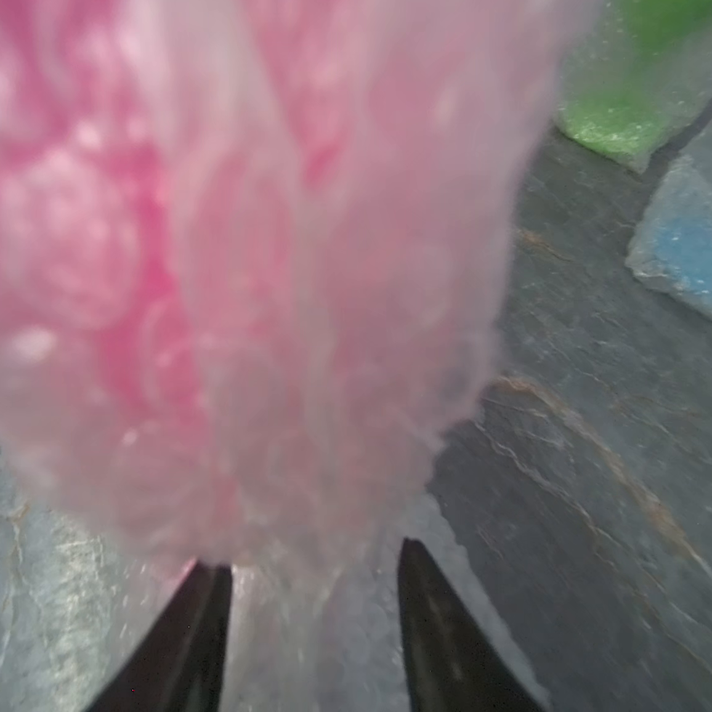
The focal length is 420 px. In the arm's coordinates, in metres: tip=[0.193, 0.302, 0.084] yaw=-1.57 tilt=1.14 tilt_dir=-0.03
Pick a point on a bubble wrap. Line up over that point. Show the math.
Bubble wrap: pixel (650, 66)
Where the gripper would land: (301, 613)
Error right in the image ~ 0.209 m
Error up in the image ~ 0.265 m
Image right, in the arm's axes = (cos(yaw), sin(yaw)) = (cos(-1.57), sin(-1.57)) = (0.001, -1.000)
Image up, in the arm's axes = (-sin(yaw), cos(yaw)) = (1.000, 0.001)
Move = error right * image right + error up * image up = 0.209 * (0.001, -1.000) + 0.265 * (1.000, 0.001) = (0.265, -0.209) m
Target = tip + move = (0.193, 0.302) + (0.265, -0.209) = (0.458, 0.093) m
Distance to move = sqrt(0.265**2 + (-0.209)**2) = 0.337 m
Lined up to begin with (within 0.02 m)? 0.337 >= 0.02, so no
